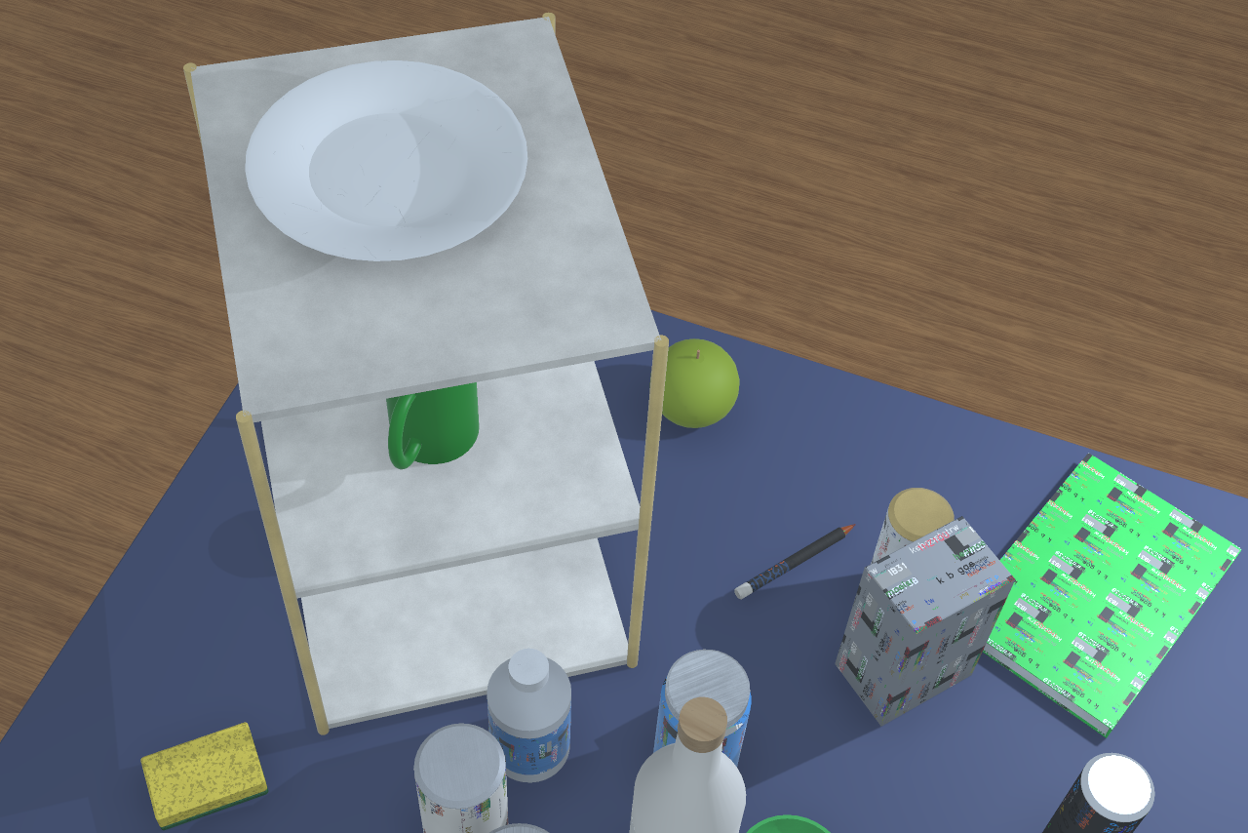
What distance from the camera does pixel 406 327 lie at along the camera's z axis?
101.6cm

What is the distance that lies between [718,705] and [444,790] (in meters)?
0.255

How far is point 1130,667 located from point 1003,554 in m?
0.148

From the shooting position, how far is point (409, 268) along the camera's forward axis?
3.426ft

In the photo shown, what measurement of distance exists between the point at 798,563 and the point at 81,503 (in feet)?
4.174

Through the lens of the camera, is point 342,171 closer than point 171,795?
Yes

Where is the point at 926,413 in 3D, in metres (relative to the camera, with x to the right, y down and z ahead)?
(0.284, -0.003, 1.532)

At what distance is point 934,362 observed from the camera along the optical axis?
2512 mm

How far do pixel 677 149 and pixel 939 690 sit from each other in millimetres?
1574

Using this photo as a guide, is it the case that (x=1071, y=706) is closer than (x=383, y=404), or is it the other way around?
(x=383, y=404)

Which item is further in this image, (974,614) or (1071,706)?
(1071,706)

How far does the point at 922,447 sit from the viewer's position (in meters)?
1.508

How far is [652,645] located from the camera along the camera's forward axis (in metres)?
1.376

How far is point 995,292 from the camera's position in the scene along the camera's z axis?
260.1cm

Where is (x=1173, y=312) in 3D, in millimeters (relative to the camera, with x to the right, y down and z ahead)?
(873, -165, 2590)

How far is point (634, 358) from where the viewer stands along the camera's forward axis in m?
1.556

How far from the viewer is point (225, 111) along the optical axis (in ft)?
3.679
